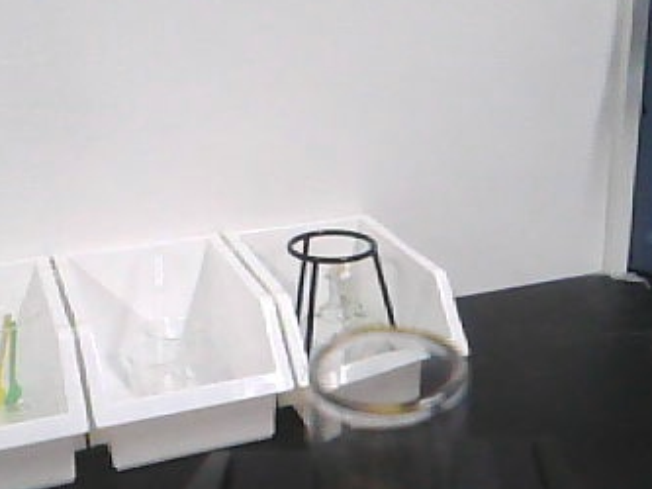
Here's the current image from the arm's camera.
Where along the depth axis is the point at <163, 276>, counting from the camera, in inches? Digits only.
37.0
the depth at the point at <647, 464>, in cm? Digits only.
74.6
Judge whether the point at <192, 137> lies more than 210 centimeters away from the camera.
No.
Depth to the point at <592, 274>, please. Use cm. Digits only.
113.5
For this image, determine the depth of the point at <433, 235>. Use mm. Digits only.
1047
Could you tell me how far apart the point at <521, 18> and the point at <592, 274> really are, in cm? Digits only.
32.2
